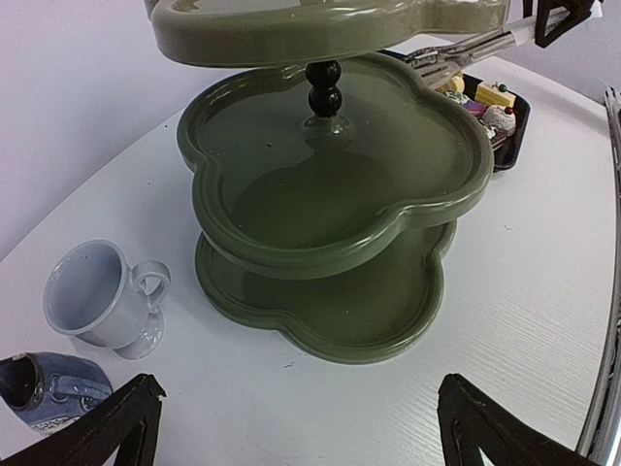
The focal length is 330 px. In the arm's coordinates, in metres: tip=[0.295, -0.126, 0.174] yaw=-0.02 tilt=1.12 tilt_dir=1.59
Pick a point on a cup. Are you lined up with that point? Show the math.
Cup: at (98, 303)
Where the gripper would land if lowered vertically: (322, 431)
Error right in the image ~ -0.206 m
Error up in the image ~ 0.094 m
Image right, in the arm's axes = (cos(yaw), sin(yaw)) = (cos(-0.02), sin(-0.02)) = (1.000, -0.020)
Image up, in the arm's axes = (-sin(yaw), cos(yaw)) = (0.020, 1.000)
Move = error right * image right + error up * image up = -0.206 * (1.000, -0.020) + 0.094 * (0.020, 1.000) = (-0.204, 0.098) m
Goal = tip + move = (0.295, -0.126) + (-0.204, 0.098) = (0.091, -0.028) m
Distance to move = sqrt((-0.204)**2 + 0.098**2) = 0.226 m
Lined up (within 0.02 m)? 0.226 >= 0.02, so no
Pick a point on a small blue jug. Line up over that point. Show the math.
Small blue jug: at (50, 388)
Where the gripper would land if lowered vertically: (322, 431)
Error right in the image ~ -0.206 m
Error up in the image ~ 0.001 m
Image right, in the arm's axes = (cos(yaw), sin(yaw)) = (cos(-0.02), sin(-0.02)) = (1.000, -0.020)
Image up, in the arm's axes = (-sin(yaw), cos(yaw)) = (0.020, 1.000)
Move = error right * image right + error up * image up = -0.206 * (1.000, -0.020) + 0.001 * (0.020, 1.000) = (-0.206, 0.005) m
Goal = tip + move = (0.295, -0.126) + (-0.206, 0.005) = (0.089, -0.121) m
Distance to move = sqrt((-0.206)**2 + 0.005**2) = 0.206 m
Lined up already (within 0.02 m)? 0.206 >= 0.02, so no
